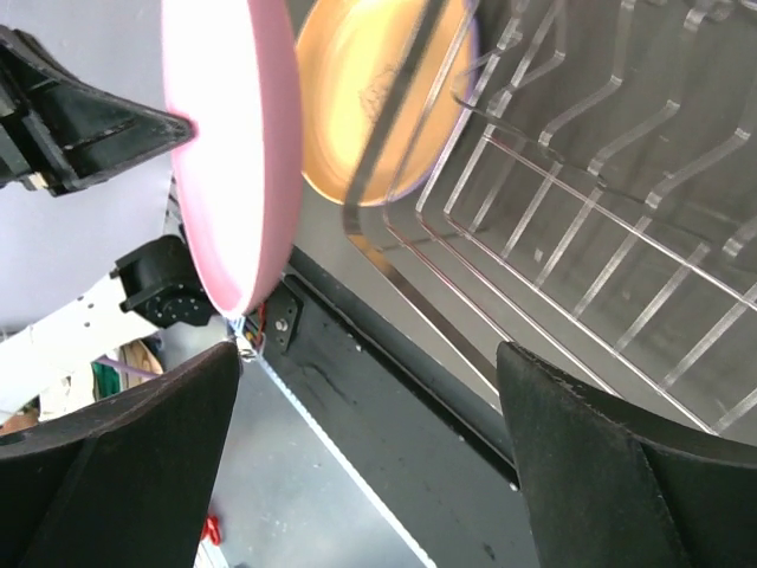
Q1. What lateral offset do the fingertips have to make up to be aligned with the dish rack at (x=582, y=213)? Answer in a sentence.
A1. To be in line with the dish rack, the fingertips should slide 13.4 cm right.

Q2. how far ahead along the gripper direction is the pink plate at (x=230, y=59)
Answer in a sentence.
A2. Moving straight along its axis, the tool tip reaches the level of the pink plate after 19.4 cm.

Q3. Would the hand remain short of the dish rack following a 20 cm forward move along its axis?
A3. no

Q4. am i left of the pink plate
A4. no

